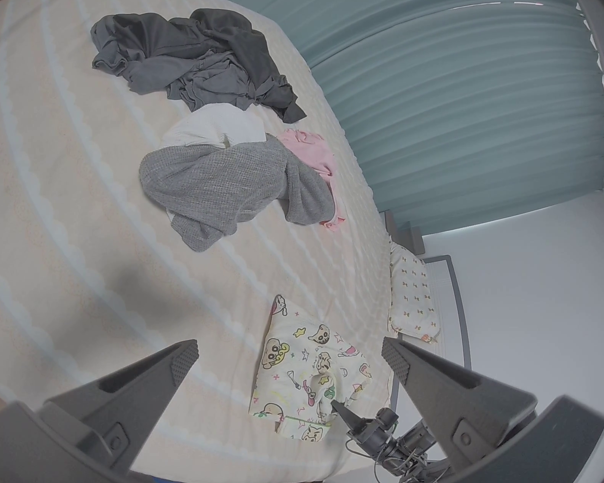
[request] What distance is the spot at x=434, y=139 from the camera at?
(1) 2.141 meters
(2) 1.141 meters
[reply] 2
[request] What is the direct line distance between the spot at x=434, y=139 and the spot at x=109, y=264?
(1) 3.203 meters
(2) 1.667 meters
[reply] 2
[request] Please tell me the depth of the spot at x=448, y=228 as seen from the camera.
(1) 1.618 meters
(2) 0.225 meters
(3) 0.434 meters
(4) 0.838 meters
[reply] 1
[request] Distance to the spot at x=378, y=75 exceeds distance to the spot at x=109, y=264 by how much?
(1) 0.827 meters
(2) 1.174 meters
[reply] 1
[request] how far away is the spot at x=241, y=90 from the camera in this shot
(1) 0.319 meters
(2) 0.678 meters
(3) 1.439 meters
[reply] 1
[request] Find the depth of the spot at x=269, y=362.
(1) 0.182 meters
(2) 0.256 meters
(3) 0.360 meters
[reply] 2
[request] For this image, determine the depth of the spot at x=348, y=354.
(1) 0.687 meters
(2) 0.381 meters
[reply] 2
